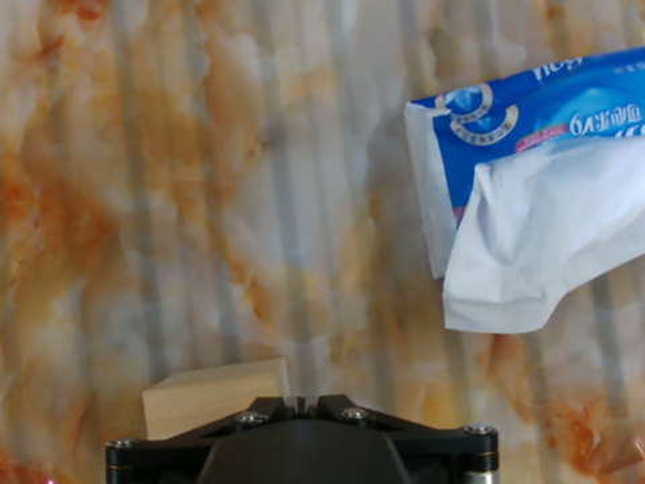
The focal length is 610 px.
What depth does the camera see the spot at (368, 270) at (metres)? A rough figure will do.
0.33 metres
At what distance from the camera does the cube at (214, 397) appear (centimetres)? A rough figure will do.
26 centimetres
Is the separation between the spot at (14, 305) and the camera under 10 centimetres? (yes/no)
No
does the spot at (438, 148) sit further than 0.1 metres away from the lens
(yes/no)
Yes
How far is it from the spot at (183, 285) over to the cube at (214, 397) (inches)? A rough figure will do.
4 inches
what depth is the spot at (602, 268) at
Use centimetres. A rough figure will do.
29 centimetres
